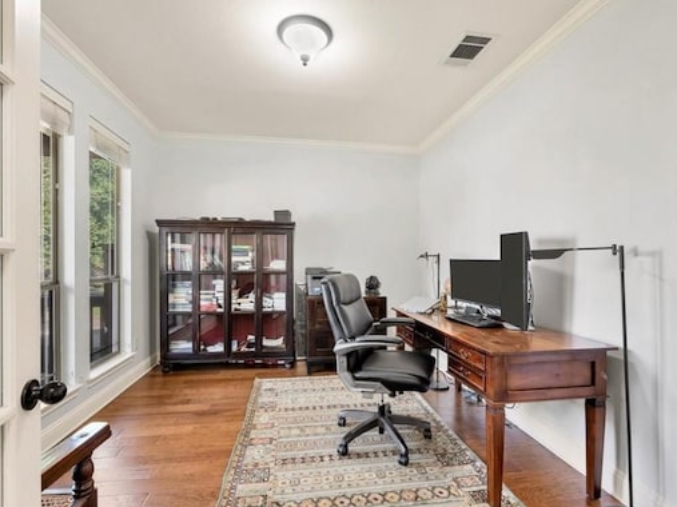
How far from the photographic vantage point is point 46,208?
92.5 inches

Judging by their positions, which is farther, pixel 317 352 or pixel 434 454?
pixel 317 352

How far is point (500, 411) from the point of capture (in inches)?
63.5

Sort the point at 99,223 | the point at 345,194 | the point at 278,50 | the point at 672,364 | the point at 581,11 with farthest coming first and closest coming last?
1. the point at 345,194
2. the point at 99,223
3. the point at 278,50
4. the point at 581,11
5. the point at 672,364

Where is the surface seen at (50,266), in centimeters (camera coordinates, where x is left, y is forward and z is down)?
(187, 238, 8)

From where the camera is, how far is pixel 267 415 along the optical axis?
2.59 meters

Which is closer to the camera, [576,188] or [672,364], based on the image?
[672,364]

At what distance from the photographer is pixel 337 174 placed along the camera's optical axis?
4.29m

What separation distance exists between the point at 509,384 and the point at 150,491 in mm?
1788

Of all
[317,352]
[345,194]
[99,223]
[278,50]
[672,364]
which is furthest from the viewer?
[345,194]

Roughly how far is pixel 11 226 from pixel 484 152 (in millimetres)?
2975

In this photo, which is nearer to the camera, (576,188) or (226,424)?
(576,188)

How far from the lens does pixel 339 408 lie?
8.87 ft

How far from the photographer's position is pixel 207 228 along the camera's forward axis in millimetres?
3700

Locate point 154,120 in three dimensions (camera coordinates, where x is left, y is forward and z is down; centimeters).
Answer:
(181, 365, -130)

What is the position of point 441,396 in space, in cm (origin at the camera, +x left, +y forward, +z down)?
(-84, 294, 117)

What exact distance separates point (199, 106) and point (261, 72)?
0.90 metres

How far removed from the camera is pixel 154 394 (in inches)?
119

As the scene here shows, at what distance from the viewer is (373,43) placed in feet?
7.62

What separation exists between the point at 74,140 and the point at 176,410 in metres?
2.02

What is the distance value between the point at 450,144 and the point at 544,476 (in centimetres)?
280

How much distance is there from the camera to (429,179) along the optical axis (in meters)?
4.12

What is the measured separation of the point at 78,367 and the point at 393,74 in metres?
3.02
